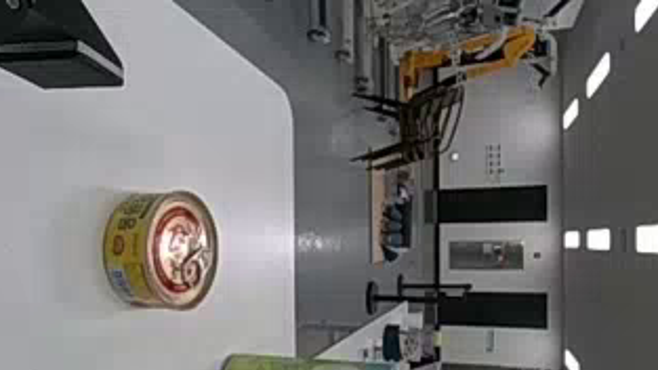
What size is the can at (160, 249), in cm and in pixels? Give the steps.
Real size ≈ 6.7 cm
Edge pixels: (160, 194), (160, 305)
Size in the image = 305 - 194 = 111 px
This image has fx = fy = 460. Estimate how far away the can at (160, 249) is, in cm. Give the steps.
Depth = focal length · real size / size in the image = 460 · 6.7 / 111 = 27.8 cm
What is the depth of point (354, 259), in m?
3.990
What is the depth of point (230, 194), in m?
0.405
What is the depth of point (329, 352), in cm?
101.0
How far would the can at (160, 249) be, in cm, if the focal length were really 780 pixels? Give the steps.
Depth = focal length · real size / size in the image = 780 · 6.7 / 111 = 47.1 cm
